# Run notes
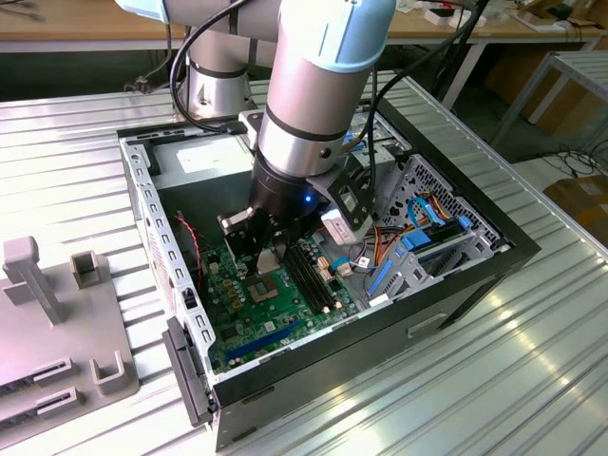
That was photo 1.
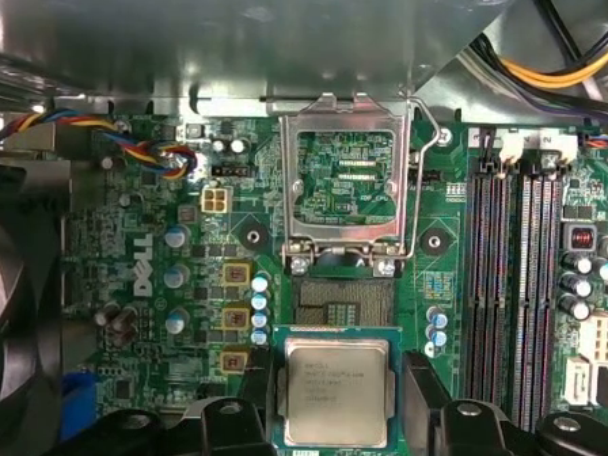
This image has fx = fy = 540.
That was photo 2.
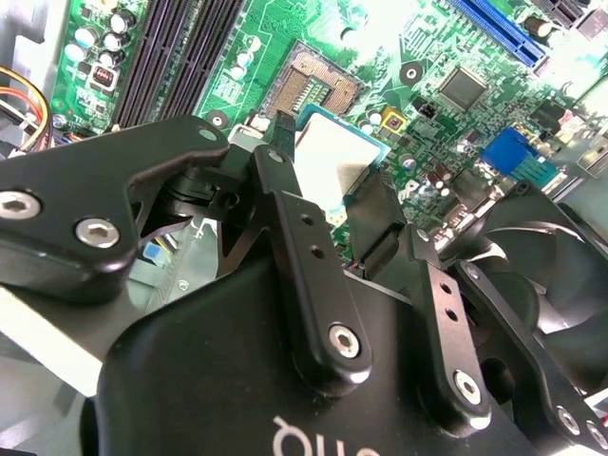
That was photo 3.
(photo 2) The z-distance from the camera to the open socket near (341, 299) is 22.3 cm.
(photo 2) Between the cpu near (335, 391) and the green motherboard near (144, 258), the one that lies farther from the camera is the green motherboard.
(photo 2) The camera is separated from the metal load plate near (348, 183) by 22.1 cm.
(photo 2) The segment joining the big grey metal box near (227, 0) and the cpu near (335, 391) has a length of 11.0 cm.
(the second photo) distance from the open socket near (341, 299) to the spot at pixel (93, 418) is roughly 11.7 cm
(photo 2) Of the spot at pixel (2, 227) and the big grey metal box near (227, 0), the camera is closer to the big grey metal box near (227, 0).
